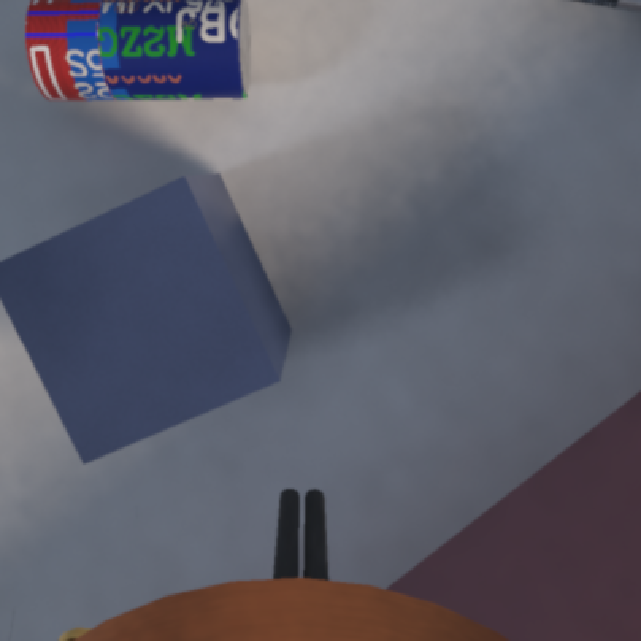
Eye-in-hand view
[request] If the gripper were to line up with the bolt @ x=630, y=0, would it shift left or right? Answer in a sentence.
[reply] Measured against the claw, the bolt @ x=630, y=0 lies right.
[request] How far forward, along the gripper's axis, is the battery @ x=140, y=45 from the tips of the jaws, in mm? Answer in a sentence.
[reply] The along-axis distance from the fingertips to the battery @ x=140, y=45 works out to 67 millimeters.
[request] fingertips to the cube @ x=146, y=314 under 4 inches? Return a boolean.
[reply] True
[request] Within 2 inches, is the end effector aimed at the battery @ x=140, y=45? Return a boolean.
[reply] False
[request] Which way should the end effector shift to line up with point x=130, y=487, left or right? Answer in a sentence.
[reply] Measured against the claw, point x=130, y=487 lies left.
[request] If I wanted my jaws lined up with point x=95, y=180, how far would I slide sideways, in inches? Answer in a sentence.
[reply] The sideways correction needed to align the end effector with point x=95, y=180 is 2.2 inches to the left.
